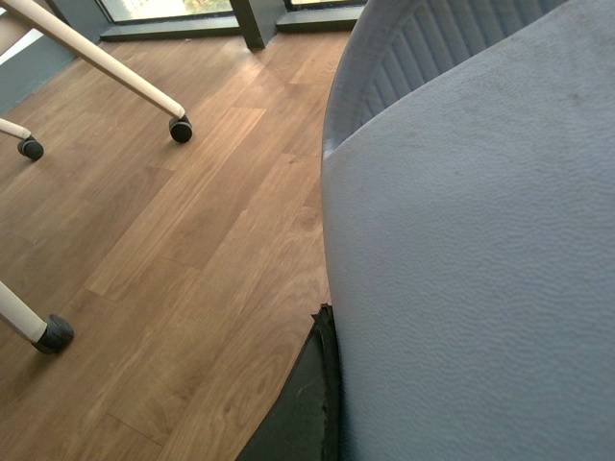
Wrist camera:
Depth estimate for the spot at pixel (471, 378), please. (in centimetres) 6.1 centimetres
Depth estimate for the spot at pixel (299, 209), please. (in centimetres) 73.0 centimetres
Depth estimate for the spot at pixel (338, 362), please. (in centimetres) 7.3 centimetres
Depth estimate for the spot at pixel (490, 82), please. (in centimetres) 6.5 centimetres
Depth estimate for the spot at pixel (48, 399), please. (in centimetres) 61.5 centimetres
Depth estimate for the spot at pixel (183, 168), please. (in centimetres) 88.8 centimetres
